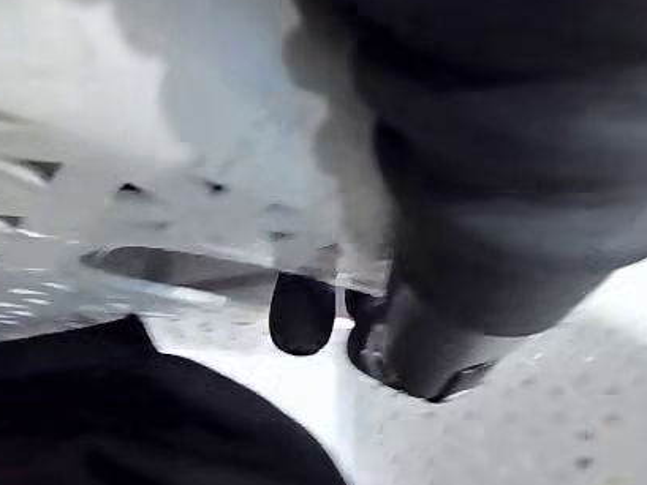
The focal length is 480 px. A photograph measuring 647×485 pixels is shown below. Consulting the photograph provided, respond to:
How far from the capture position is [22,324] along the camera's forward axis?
0.480 ft

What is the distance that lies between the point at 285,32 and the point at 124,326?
0.435 ft

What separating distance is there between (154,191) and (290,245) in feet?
0.094

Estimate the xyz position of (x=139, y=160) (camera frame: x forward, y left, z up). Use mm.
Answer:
(62, 24, 11)

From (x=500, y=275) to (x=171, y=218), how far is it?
50mm

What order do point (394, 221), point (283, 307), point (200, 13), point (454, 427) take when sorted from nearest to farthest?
point (200, 13) → point (394, 221) → point (283, 307) → point (454, 427)

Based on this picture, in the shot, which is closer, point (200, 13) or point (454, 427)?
point (200, 13)

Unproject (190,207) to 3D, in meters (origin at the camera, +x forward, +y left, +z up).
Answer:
(0.074, 0.021, 0.006)

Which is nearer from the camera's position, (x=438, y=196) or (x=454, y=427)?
(x=438, y=196)

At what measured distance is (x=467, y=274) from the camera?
67 mm

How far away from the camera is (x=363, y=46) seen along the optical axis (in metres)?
0.057

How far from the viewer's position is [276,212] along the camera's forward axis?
7.6 cm

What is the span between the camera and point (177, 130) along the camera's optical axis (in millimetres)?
60

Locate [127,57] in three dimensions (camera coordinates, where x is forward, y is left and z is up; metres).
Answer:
(0.055, 0.022, 0.021)

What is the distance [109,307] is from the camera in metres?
0.136

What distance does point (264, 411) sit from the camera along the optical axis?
0.535 feet

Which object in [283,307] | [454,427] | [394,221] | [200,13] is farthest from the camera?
[454,427]

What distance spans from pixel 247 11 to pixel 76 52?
0.065 feet

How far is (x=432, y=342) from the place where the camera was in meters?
0.083

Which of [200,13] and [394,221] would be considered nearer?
[200,13]

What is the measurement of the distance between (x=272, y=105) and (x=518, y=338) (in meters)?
0.053

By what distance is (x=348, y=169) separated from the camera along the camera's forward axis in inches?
2.69

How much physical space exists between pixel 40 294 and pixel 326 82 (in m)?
0.102
